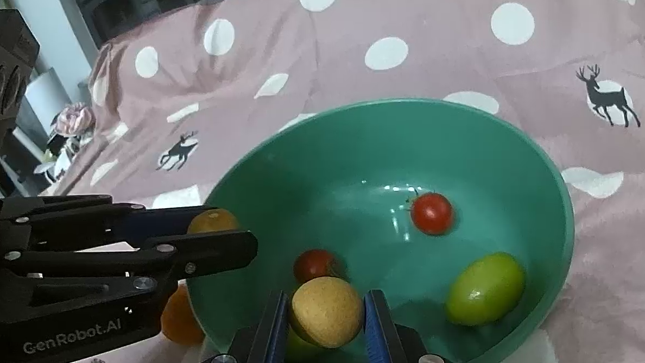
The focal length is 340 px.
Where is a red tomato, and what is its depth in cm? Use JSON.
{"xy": [431, 213], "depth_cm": 22.5}
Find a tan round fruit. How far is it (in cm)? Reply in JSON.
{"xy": [326, 306], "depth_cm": 11.2}
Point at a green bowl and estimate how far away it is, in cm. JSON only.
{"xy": [335, 181], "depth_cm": 27.5}
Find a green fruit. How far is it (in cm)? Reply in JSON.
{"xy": [489, 287], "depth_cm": 16.0}
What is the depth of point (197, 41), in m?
0.561
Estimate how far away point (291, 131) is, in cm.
24.2
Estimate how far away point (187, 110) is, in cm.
60.4
